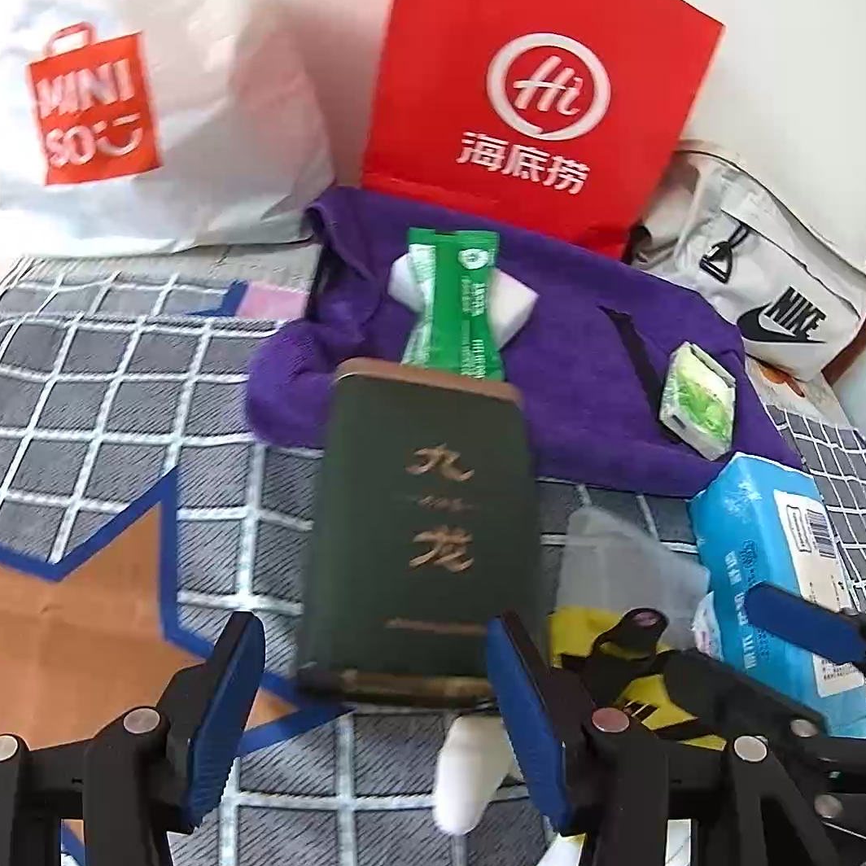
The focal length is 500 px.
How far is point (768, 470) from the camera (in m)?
0.21
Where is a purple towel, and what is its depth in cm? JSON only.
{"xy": [584, 406], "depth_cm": 28.4}
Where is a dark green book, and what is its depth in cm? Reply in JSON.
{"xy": [426, 542], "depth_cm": 15.2}
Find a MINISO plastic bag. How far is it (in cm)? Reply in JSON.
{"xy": [159, 112], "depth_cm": 18.7}
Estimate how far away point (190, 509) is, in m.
0.21
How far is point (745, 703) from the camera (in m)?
0.10
